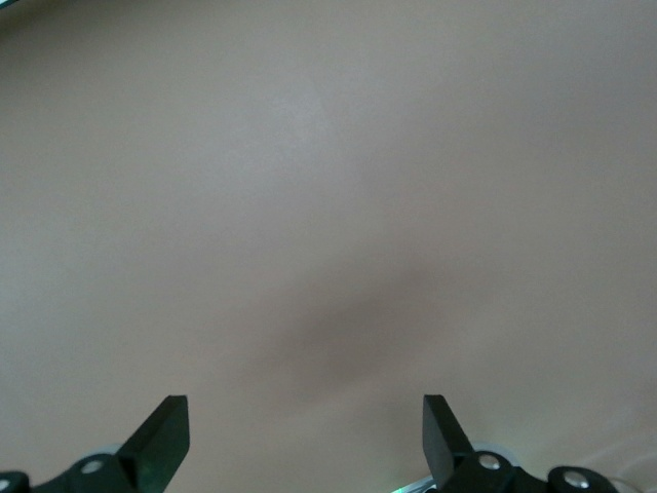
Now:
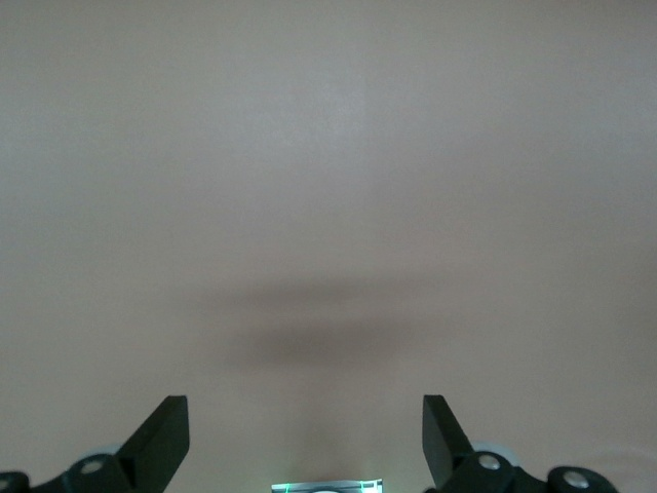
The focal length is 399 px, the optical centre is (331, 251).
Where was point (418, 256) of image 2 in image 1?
[433, 223]
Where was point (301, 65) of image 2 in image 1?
[243, 91]
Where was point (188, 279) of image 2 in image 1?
[226, 337]
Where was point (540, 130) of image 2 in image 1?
[502, 49]
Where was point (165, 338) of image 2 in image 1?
[228, 399]
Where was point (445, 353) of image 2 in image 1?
[499, 306]
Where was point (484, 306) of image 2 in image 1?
[518, 244]
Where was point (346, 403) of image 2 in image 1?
[423, 391]
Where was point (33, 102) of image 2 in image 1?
[18, 234]
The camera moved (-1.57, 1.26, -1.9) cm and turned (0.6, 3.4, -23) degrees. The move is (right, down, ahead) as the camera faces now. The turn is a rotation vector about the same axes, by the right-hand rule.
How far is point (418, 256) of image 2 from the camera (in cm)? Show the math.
In image 1: (433, 223)
Lens distortion: small
Corrected for the turn = (433, 223) rotated by (-0.6, -3.4, 23) degrees = (411, 264)
Disparity in y = 264 - 256 = 8 px, too small to triangulate
Depth ≈ 63.0 cm
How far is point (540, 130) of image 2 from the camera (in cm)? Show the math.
In image 1: (502, 49)
Lens distortion: small
Corrected for the turn = (502, 49) rotated by (-0.6, -3.4, 23) degrees = (536, 135)
Disparity in y = 135 - 130 = 5 px, too small to triangulate
Depth ≈ 60.4 cm
